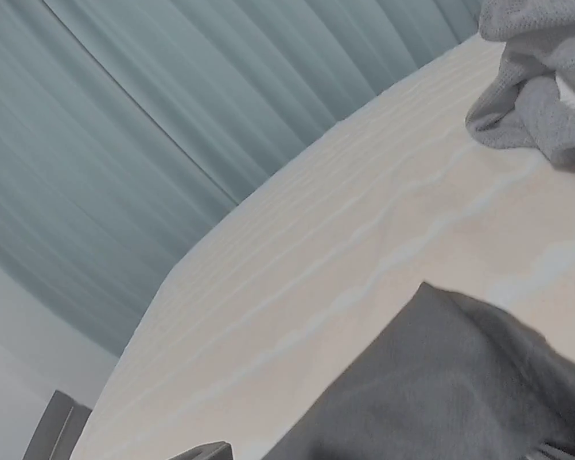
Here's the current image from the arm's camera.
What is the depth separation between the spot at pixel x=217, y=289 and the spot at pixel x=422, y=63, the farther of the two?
~64.5 cm

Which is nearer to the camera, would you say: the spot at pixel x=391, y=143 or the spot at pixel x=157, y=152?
the spot at pixel x=391, y=143

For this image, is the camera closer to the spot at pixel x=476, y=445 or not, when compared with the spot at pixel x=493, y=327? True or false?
true

